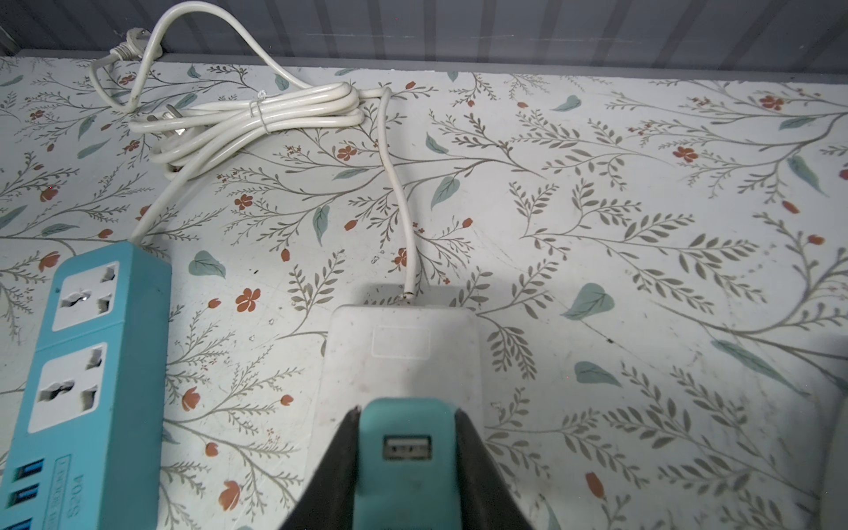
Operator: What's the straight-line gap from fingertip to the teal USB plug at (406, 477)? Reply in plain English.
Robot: The straight-line distance between the gripper tips and the teal USB plug at (406, 477) is 0.021 metres.
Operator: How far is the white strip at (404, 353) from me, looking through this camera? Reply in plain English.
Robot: The distance between the camera and the white strip at (404, 353) comes out to 0.147 metres.
